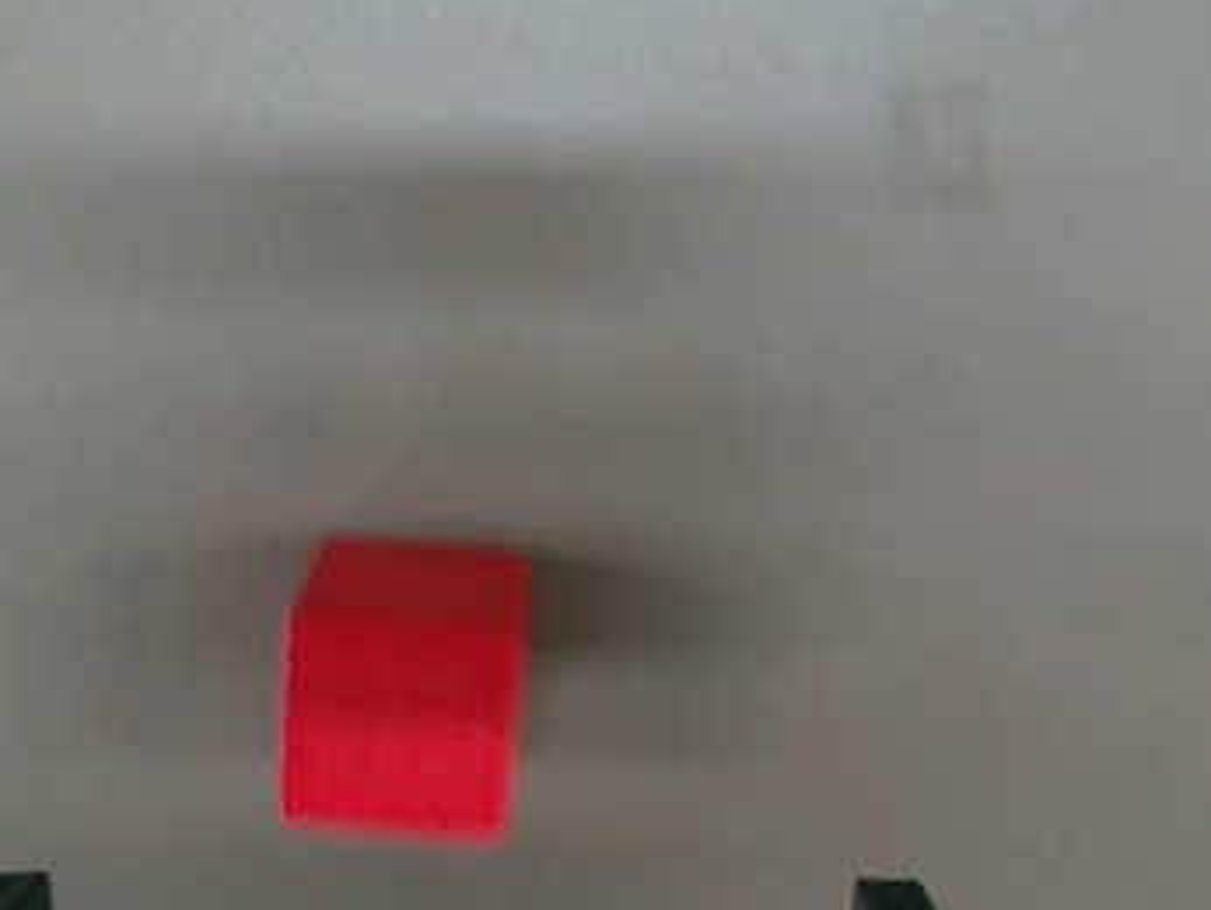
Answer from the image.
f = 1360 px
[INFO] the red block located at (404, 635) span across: 5 cm.
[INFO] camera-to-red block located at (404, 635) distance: 28 cm.
